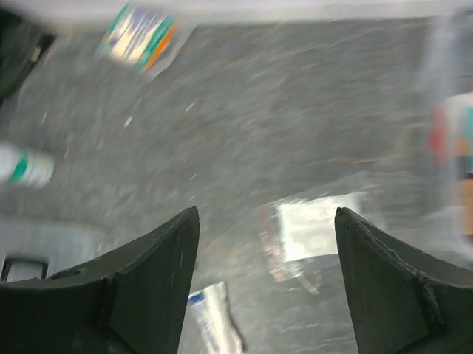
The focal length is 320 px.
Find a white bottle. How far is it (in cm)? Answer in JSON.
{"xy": [9, 164], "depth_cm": 41.3}
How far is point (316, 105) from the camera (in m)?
0.387
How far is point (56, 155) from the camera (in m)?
0.477
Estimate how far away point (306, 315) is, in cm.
34.9
